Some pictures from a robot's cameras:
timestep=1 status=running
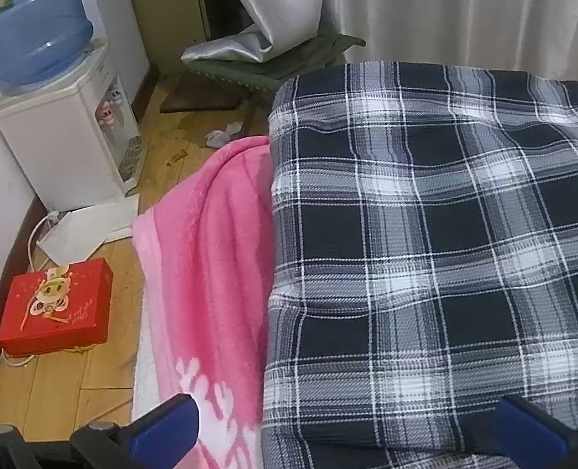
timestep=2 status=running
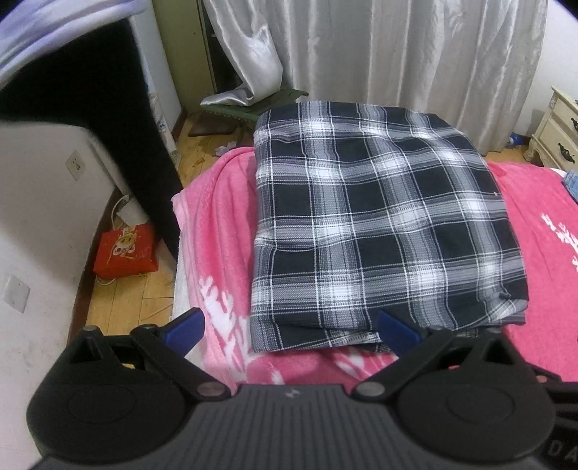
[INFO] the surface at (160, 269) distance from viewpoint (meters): 0.762
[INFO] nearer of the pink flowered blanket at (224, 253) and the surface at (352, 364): surface at (352, 364)
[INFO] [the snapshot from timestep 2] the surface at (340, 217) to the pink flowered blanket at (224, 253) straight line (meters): 0.094
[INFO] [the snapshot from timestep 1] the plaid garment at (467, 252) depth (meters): 0.189
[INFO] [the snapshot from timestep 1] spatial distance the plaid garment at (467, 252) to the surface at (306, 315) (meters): 0.076
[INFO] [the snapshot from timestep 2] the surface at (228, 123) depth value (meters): 1.221
